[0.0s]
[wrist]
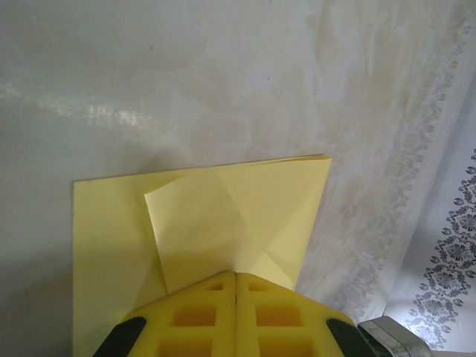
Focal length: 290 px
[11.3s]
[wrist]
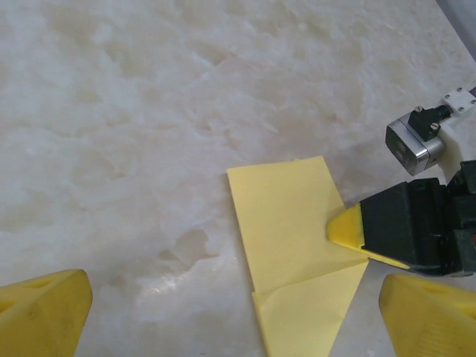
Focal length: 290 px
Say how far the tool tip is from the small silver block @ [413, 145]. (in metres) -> ~0.209 metres
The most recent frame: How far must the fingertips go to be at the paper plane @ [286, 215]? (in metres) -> ~0.159 metres
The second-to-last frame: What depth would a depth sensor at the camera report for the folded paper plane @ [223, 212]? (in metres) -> ~0.081 metres
